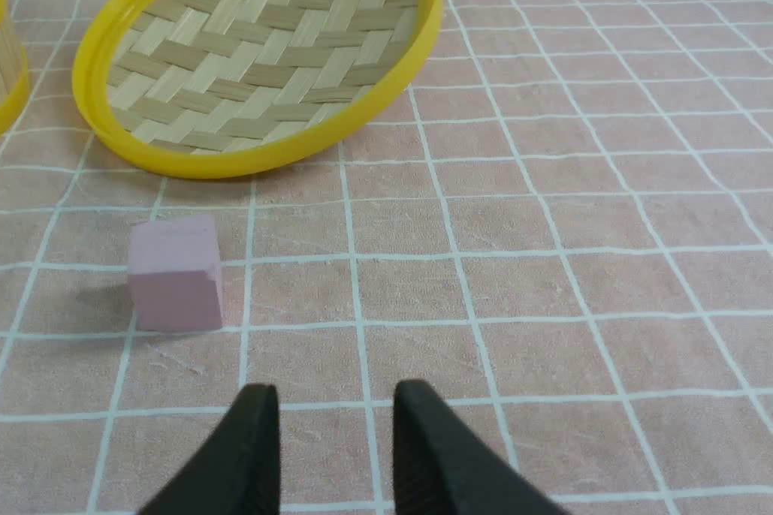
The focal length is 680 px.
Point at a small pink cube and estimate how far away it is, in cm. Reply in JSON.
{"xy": [173, 245], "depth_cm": 27.4}
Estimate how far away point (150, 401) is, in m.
0.261
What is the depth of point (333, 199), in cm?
35.0
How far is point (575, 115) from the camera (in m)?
0.403
